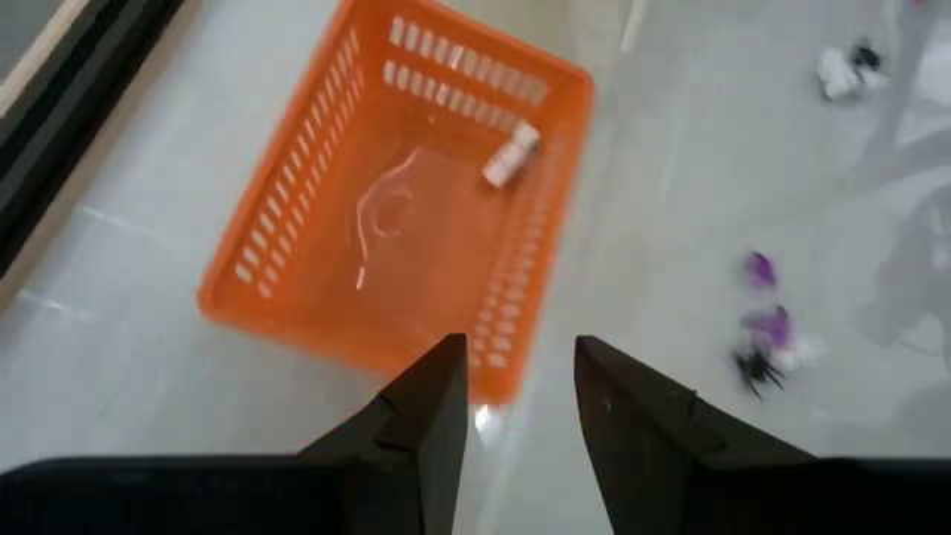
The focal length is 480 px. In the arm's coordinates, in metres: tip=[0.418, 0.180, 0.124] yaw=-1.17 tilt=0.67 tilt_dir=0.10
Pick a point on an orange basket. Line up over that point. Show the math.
Orange basket: at (403, 195)
Where the gripper would land: (443, 385)
Offset right in the picture ≈ -0.023 m
Offset up in the picture ≈ 0.090 m
Picture right, in the arm's axes = (cos(yaw), sin(yaw)) = (cos(-1.17), sin(-1.17)) = (0.390, -0.921)
Picture up, in the arm's axes = (-sin(yaw), cos(yaw)) = (0.921, 0.390)
Move = offset right × picture right + offset up × picture up = -0.023 × (0.390, -0.921) + 0.090 × (0.921, 0.390) = (0.074, 0.056) m
New position = tip + move = (0.418, 0.180) + (0.074, 0.056) = (0.492, 0.236) m
Length of the move = √(0.074² + 0.056²) = 0.093 m
Lined up to begin with (within 0.02 m)? 0.093 ≥ 0.02, so no
